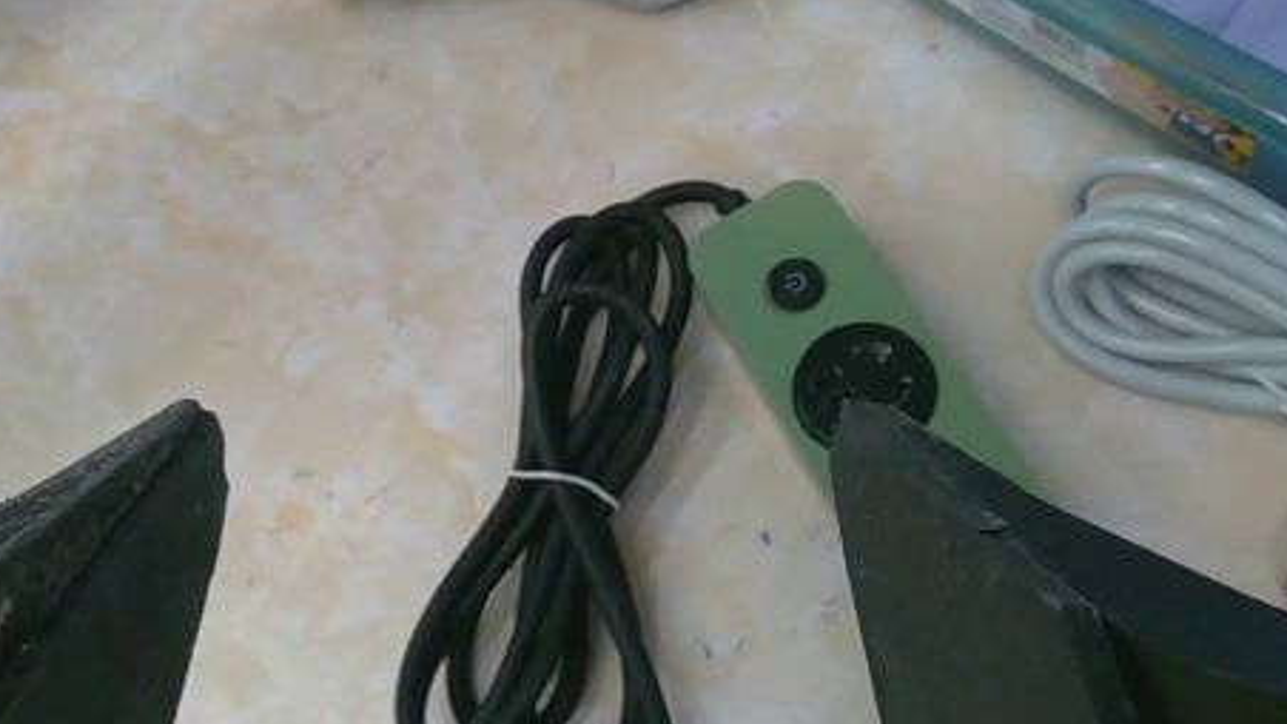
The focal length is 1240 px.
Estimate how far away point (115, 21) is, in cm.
52.4
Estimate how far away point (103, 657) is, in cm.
10.7
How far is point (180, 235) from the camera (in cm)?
45.7
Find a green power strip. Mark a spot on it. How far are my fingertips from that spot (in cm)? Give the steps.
Where the fingertips would meet: pixel (537, 424), depth ≈ 14.9 cm
Green power strip: pixel (824, 329), depth ≈ 33.2 cm
Forward = object depth − fingertip depth = 33.2 − 14.9 = 18.3 cm
Right of the fingertips ≈ 7.2 cm
Down from the fingertips ≈ 0.0 cm
Distance = √(forward² + right² + down²) = √(18.3² + 7.2² + 0.0²) = 19.7 cm
